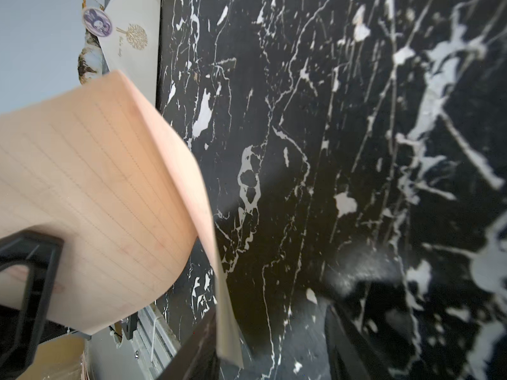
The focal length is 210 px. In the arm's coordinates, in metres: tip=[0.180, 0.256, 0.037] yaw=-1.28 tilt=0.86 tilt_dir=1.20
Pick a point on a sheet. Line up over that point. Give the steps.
Sheet: at (226, 328)
Going straight down, the gripper lands at: (311, 292)
Gap right in the picture ~ -0.017 m
Gap up in the picture ~ -0.007 m
Picture right, in the arm's axes = (cos(yaw), sin(yaw)) = (cos(-1.28), sin(-1.28)) = (0.287, -0.958)
Picture up, in the arm's axes = (-sin(yaw), cos(yaw)) = (0.958, 0.287)
Move = gap right * picture right + gap up * picture up = -0.017 * (0.287, -0.958) + (-0.007) * (0.958, 0.287) = (-0.012, 0.014) m
Target = tip + move = (0.180, 0.256) + (-0.012, 0.014) = (0.168, 0.270) m
Length of the move = sqrt((-0.012)**2 + 0.014**2) = 0.018 m
Lined up to begin with (within 0.02 m)? 0.018 < 0.02, so yes
